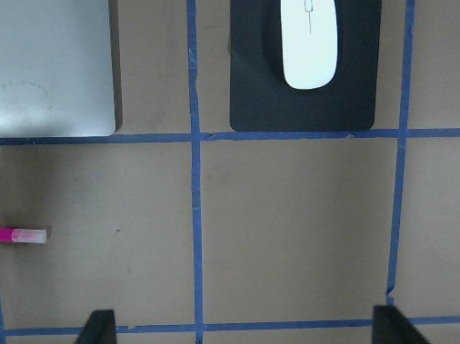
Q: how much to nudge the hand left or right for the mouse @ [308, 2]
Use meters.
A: Approximately 0.089 meters to the right.
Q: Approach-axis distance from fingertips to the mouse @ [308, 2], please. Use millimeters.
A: Something like 300 millimeters.
